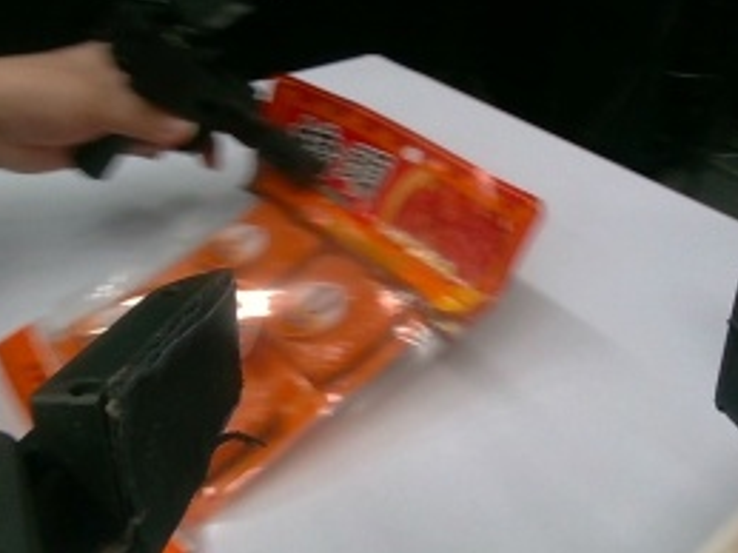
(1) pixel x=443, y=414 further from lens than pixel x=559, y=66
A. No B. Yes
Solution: A. No
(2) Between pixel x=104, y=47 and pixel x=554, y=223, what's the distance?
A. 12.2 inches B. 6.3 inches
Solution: A. 12.2 inches
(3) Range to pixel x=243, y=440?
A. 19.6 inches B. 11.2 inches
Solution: B. 11.2 inches
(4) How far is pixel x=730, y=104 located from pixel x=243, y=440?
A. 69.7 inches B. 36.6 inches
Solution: A. 69.7 inches
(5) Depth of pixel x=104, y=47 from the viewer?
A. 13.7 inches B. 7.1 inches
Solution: A. 13.7 inches
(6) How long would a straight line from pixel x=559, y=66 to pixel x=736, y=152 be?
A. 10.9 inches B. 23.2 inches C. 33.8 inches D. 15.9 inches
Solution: C. 33.8 inches
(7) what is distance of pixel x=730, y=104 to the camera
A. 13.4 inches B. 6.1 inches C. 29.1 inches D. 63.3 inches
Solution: D. 63.3 inches
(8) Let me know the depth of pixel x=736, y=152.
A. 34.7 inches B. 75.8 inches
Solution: B. 75.8 inches
